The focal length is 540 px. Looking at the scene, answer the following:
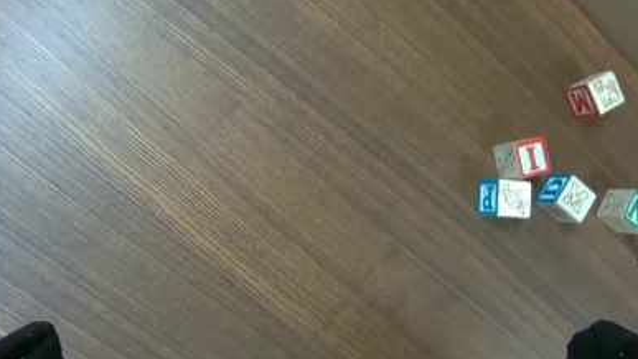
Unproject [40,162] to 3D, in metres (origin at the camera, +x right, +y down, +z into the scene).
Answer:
(-0.193, -0.012, 0.371)

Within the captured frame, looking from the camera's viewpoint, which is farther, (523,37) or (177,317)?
(523,37)

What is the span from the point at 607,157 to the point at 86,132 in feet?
1.469

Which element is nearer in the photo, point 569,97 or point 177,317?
point 177,317

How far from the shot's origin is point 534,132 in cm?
47.3

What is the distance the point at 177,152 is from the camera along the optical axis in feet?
1.293

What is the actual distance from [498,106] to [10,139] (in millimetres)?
383

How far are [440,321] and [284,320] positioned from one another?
0.429 ft

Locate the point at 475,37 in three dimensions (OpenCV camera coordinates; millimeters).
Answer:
(137, -125, 462)

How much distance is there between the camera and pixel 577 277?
47.6 centimetres

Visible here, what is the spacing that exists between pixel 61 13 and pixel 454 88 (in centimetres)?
31.1

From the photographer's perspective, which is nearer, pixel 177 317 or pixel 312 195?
pixel 177 317

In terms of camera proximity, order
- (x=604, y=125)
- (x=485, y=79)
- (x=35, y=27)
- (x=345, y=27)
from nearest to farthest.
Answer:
(x=35, y=27) < (x=345, y=27) < (x=485, y=79) < (x=604, y=125)

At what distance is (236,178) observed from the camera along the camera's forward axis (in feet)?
1.326

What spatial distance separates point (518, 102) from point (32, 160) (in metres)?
0.392

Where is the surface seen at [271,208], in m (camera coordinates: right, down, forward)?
(-0.036, 0.022, 0.410)

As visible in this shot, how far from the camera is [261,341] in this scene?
0.403 metres

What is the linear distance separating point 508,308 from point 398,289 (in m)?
0.104

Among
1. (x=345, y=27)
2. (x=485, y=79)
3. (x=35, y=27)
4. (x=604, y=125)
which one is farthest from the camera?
(x=604, y=125)

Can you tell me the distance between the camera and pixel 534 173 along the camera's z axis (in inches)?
17.06

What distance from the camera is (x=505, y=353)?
1.492ft

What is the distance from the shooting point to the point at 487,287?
45.3cm

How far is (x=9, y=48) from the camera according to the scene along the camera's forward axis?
369 millimetres
